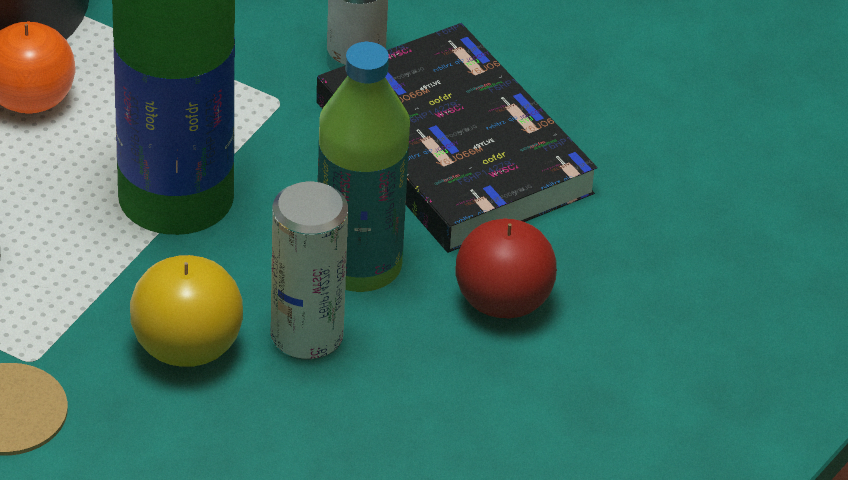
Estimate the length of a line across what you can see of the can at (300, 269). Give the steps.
Real span: about 5.2 cm
Edge pixels: (272, 269), (345, 271)
Span in pixels = sqrt((345 - 272)^2 + (271 - 269)^2) = 73 px
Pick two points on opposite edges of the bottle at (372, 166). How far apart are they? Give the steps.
Real span: about 6.4 cm
Edge pixels: (318, 165), (407, 168)
Span in pixels = sqrt((407 - 318)^2 + (168 - 165)^2) = 89 px
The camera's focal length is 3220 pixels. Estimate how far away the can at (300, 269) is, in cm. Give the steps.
Depth = focal length * real span / span in pixels = 3220 * 5.2 / 73 = 229.4 cm
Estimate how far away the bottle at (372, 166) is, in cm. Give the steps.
Depth = focal length * real span / span in pixels = 3220 * 6.4 / 89 = 231.6 cm
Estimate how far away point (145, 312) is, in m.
2.281
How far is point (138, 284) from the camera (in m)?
2.300
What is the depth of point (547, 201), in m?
2.450
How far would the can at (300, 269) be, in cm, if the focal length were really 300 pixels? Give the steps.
Depth = focal length * real span / span in pixels = 300 * 5.2 / 73 = 21.4 cm
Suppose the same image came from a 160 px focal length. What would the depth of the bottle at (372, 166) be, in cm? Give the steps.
Depth = focal length * real span / span in pixels = 160 * 6.4 / 89 = 11.5 cm
